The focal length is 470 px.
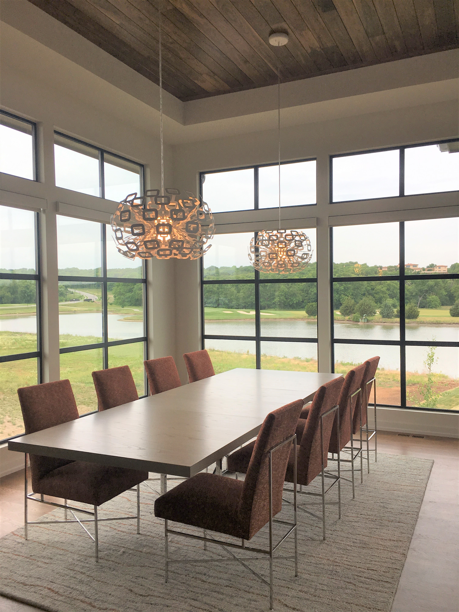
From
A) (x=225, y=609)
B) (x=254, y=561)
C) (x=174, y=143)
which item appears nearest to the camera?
(x=225, y=609)

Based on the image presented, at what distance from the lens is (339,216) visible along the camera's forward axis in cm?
583

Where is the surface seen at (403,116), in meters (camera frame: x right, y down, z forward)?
(2.04, -2.22, 5.52)

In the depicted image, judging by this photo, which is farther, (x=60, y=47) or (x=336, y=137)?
(x=336, y=137)

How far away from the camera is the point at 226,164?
6496 mm

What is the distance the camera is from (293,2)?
401 centimetres

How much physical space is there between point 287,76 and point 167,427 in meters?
4.38

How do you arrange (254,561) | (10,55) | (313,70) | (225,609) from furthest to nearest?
(313,70)
(10,55)
(254,561)
(225,609)

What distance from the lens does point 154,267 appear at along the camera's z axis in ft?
21.2

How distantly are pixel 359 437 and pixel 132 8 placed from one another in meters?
4.36

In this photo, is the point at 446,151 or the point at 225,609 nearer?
the point at 225,609

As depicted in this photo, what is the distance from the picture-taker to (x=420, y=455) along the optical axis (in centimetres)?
466

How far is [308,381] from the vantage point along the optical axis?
4.25 meters

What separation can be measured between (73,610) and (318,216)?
4.85 meters

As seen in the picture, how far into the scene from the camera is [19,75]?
4438mm

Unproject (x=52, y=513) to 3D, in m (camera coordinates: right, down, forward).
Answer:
(-1.31, 1.54, 3.50)

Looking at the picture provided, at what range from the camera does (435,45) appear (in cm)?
478

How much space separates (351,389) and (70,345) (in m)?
3.09

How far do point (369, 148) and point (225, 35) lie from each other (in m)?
2.20

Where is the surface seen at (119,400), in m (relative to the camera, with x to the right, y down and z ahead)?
(-0.88, 0.76, 3.79)

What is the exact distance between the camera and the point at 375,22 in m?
4.34

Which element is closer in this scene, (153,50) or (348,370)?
(153,50)

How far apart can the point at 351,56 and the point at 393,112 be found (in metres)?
0.93
